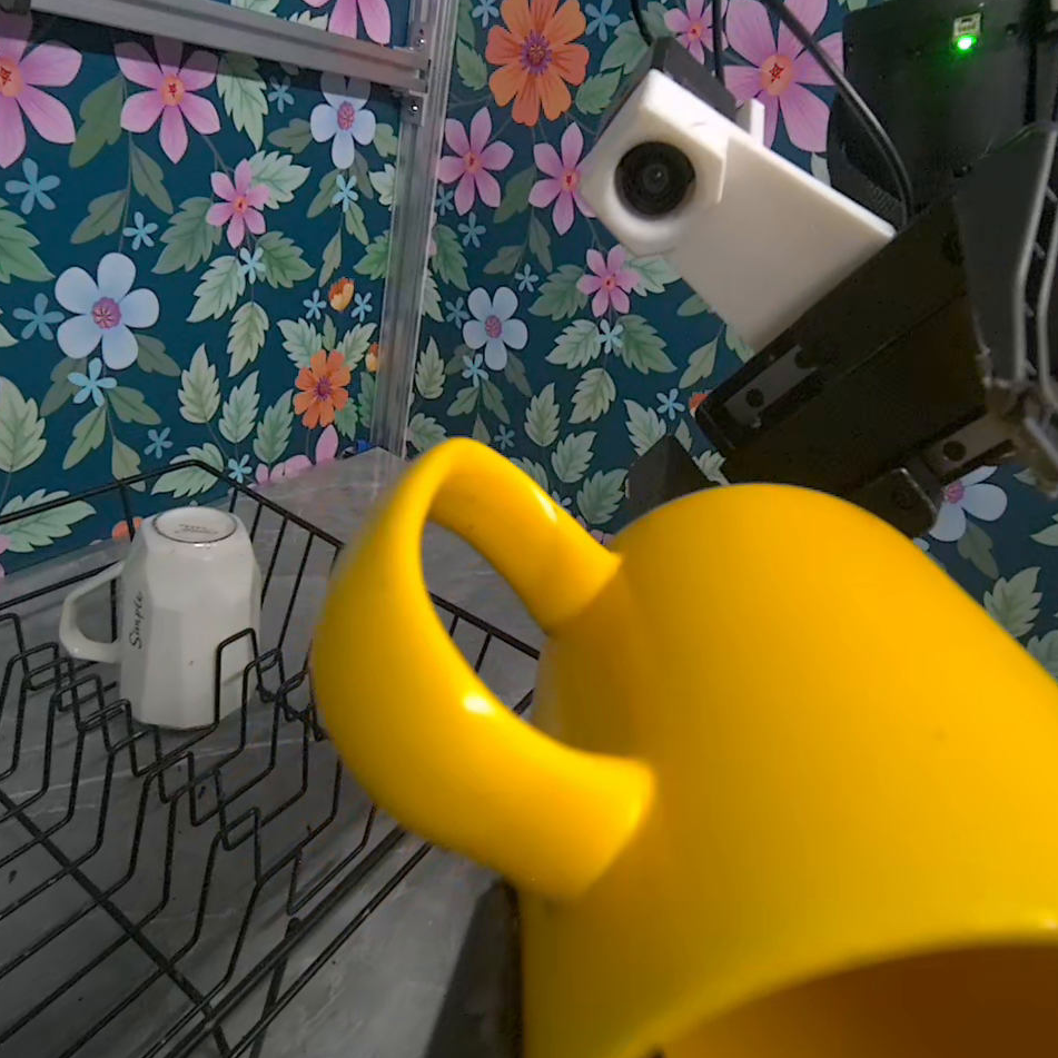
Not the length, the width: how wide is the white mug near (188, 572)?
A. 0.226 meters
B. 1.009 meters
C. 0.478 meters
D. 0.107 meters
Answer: D. 0.107 meters
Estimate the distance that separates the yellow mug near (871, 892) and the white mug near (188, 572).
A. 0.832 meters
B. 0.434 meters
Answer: B. 0.434 meters
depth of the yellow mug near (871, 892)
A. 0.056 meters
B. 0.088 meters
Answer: A. 0.056 meters
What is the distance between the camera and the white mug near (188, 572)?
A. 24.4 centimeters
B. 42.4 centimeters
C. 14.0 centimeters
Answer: B. 42.4 centimeters
